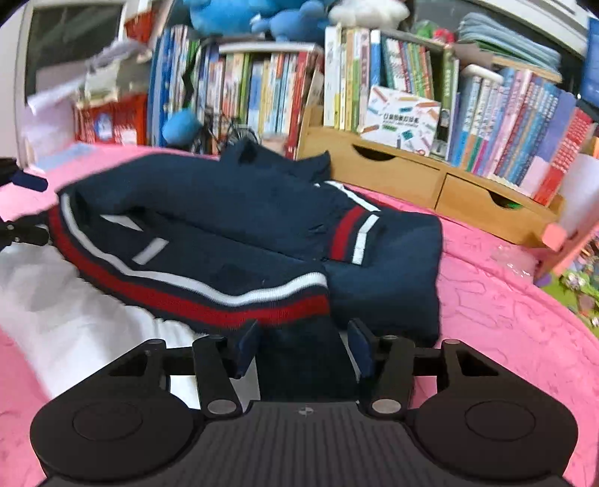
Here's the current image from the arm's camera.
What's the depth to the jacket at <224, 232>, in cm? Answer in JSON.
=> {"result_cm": 26}
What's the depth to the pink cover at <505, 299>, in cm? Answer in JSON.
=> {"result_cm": 25}
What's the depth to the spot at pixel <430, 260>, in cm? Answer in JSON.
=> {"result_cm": 25}
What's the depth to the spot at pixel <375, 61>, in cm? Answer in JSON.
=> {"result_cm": 39}
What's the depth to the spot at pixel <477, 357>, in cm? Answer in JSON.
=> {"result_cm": 7}
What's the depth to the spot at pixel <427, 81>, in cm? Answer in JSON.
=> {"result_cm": 38}
